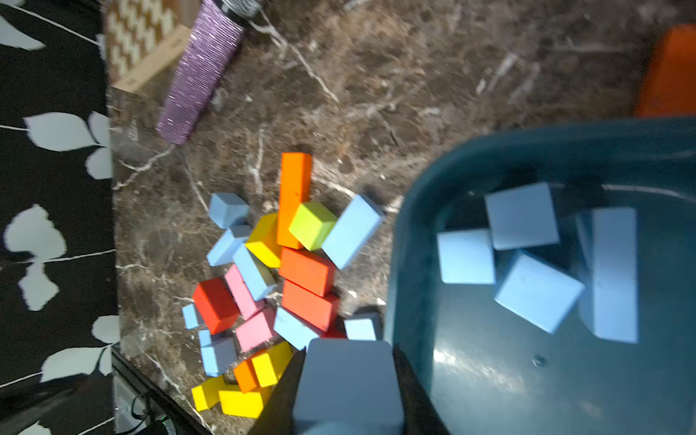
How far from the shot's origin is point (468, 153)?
0.378 feet

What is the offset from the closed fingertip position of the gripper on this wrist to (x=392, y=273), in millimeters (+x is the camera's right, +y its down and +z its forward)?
(27, -24, 45)

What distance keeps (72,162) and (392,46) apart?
0.688 meters

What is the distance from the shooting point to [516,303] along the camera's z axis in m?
0.138

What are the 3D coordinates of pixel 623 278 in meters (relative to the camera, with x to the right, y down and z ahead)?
(0.133, 0.024, 0.116)

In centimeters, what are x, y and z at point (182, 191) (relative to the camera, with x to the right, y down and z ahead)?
(-25.4, -4.7, 38.0)

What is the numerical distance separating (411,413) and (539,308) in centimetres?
11.1

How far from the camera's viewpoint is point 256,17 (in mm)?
277

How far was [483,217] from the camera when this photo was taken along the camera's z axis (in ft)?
0.556

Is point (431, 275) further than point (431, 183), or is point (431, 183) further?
point (431, 275)

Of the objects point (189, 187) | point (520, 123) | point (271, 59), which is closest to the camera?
point (520, 123)

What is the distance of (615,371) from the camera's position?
0.139 metres

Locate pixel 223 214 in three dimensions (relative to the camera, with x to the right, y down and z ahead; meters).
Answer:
(-0.139, -0.010, 0.280)

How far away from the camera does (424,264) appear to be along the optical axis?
17.1 cm

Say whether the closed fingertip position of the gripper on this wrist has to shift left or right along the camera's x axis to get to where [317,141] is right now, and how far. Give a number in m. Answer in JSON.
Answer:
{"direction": "left", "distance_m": 0.028}

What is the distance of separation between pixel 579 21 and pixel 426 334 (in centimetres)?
20.7

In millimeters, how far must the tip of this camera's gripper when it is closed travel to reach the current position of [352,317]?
130

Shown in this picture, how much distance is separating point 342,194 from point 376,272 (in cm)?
7.4

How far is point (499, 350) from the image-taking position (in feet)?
0.548

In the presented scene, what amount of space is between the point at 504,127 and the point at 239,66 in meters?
0.295

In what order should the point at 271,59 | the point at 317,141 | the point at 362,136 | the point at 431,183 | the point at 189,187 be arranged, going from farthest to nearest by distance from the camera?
the point at 189,187, the point at 271,59, the point at 317,141, the point at 362,136, the point at 431,183

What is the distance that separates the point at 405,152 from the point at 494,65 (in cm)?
7.7

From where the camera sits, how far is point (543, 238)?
0.426 feet

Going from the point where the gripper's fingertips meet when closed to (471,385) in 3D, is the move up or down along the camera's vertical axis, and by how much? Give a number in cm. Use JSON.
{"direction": "down", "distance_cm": 5.9}

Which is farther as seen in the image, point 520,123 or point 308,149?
point 308,149

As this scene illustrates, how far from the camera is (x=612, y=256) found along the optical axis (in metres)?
0.118

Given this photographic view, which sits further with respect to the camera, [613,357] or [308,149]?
[308,149]
